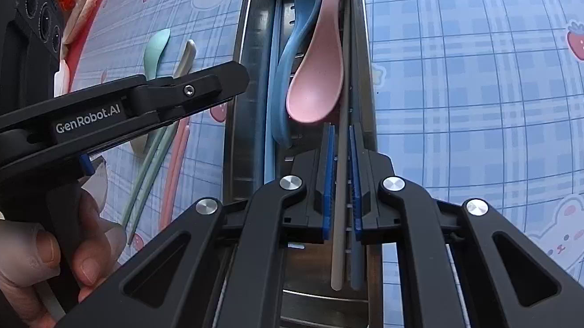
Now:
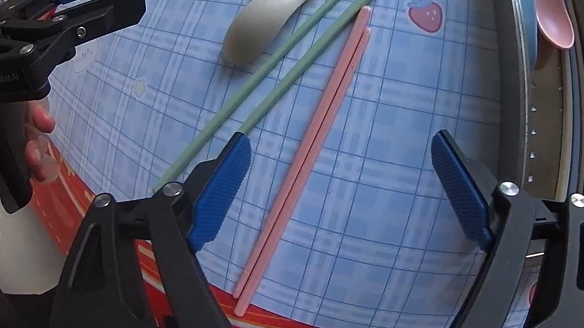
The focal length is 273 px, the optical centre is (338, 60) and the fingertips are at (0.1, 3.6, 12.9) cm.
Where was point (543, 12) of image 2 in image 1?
[306, 81]
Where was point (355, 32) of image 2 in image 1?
[178, 130]
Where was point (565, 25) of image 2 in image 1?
[331, 87]
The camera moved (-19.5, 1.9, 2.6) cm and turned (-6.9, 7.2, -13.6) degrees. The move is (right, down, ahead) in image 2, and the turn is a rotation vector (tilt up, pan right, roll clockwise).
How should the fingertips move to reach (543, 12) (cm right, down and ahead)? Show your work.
Same point in image 1: (306, 81)
Lens distortion: too large to triangulate
Estimated depth ≈ 15.4 cm
Right of the camera ≈ 14.8 cm
Down from the camera ≈ -3.5 cm
From the fingertips = (right, down, depth) - fingertips = (14.8, -3.5, 15.4) - (0.1, 3.6, 12.9) = (14.7, -7.1, 2.5) cm
Is that point where the fingertips would close? no
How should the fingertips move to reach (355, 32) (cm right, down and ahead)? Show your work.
Same point in image 1: (178, 130)
Lens distortion: too large to triangulate
Estimated depth ≈ 17.5 cm
Right of the camera = (x - centre x) * depth / focal length = (355 - 338) * 17.5 / 273 = 1.1 cm
Down from the camera = (y - centre y) * depth / focal length = (32 - 60) * 17.5 / 273 = -1.8 cm
From the fingertips = (right, down, depth) - fingertips = (1.1, -1.8, 17.5) - (0.1, 3.6, 12.9) = (1.0, -5.4, 4.6) cm
Is that point where the fingertips would close? no
